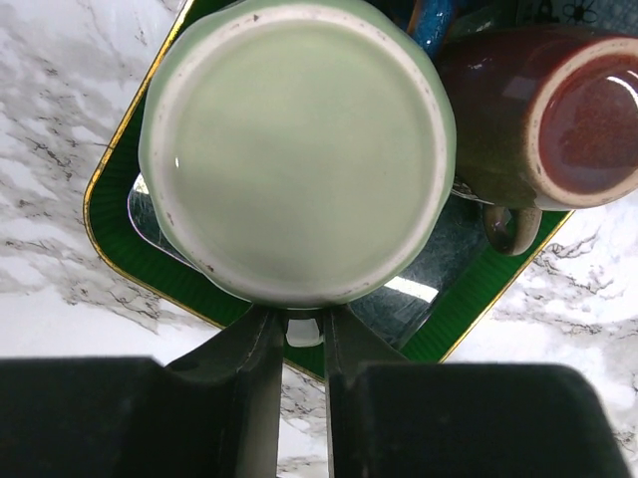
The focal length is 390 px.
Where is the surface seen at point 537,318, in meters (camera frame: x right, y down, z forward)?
(0.124, 0.043, 0.223)

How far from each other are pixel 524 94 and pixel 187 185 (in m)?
0.09

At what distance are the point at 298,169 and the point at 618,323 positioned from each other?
0.23 metres

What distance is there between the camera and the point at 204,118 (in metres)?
0.09

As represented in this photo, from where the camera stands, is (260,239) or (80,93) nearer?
(260,239)

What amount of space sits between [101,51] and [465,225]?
0.605ft

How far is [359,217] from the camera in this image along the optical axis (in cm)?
10.1

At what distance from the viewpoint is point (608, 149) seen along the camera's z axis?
101mm

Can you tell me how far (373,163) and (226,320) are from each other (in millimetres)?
118

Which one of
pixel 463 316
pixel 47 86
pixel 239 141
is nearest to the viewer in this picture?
pixel 239 141

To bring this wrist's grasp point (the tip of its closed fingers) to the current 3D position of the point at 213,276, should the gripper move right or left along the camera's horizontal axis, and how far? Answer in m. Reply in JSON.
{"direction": "left", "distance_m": 0.022}

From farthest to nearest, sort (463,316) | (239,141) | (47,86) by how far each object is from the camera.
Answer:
1. (463,316)
2. (47,86)
3. (239,141)

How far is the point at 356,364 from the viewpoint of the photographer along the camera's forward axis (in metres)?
0.07

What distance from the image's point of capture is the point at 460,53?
0.13 meters

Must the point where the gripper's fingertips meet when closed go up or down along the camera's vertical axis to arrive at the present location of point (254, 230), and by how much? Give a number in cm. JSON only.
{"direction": "up", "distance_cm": 2.2}

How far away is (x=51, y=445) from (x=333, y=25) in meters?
0.09

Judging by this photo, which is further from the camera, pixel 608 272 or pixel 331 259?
pixel 608 272

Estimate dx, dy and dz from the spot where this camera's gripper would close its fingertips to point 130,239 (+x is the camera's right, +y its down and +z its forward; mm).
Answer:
(-82, -21, 31)

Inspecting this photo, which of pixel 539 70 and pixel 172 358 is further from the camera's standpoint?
pixel 172 358

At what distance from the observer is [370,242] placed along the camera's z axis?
103 mm

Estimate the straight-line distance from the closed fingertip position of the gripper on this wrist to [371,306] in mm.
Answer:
70

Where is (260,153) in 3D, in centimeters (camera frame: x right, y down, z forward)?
(-1.5, -2.2, 9.5)

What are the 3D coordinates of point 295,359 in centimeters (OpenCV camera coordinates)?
(-1.3, 5.7, 19.3)

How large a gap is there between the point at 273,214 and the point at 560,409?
0.253 feet

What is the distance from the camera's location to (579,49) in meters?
0.09

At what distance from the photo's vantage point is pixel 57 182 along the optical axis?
178 mm

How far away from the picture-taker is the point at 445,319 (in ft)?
0.67
